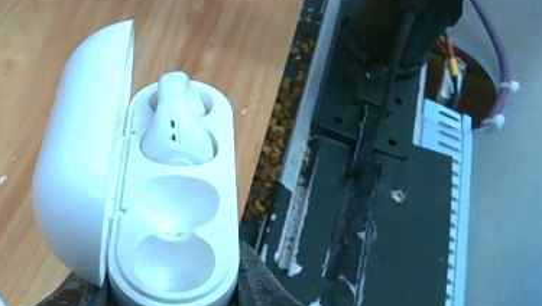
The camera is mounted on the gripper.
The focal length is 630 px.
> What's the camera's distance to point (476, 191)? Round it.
45 cm or so.
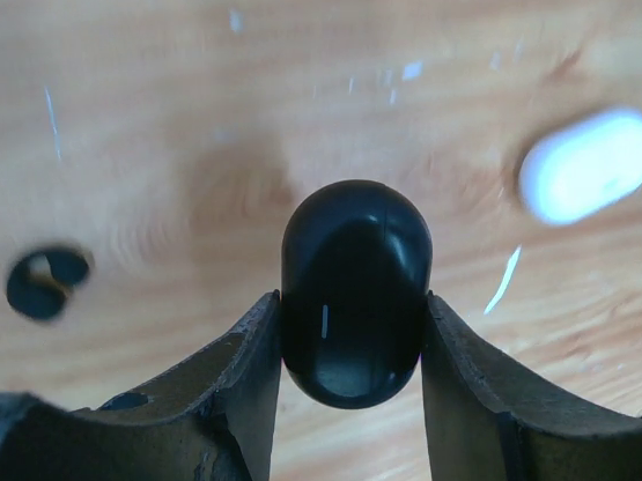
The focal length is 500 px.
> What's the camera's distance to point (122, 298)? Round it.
19 cm or so.
